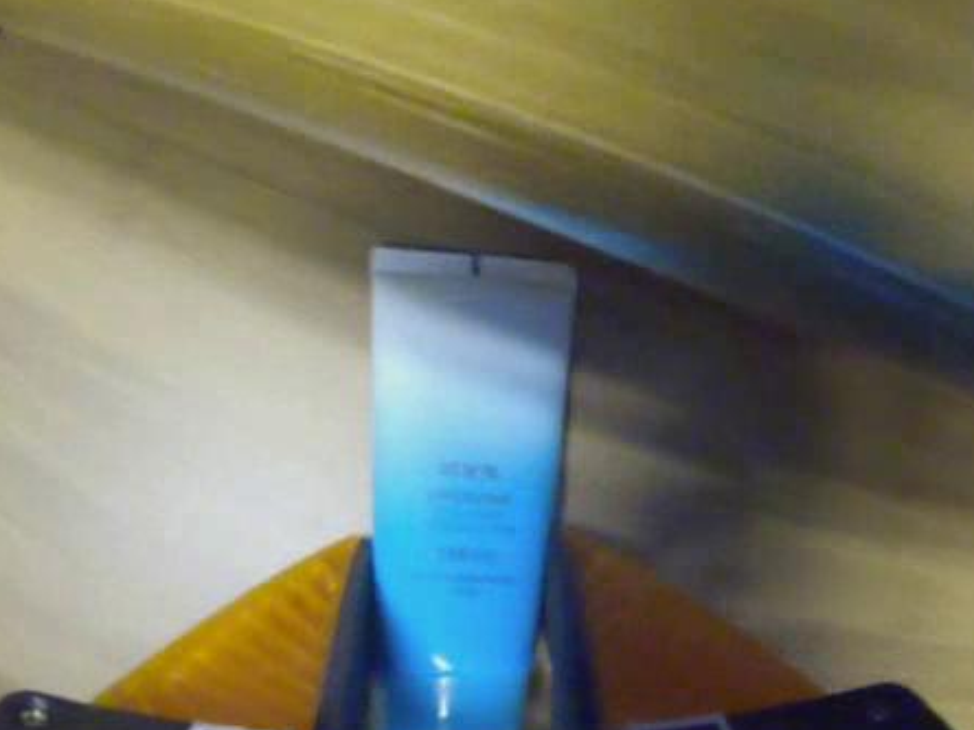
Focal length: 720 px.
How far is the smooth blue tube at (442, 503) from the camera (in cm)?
12.2
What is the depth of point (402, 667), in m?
0.113
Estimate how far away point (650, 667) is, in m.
0.085
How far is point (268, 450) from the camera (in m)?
0.148
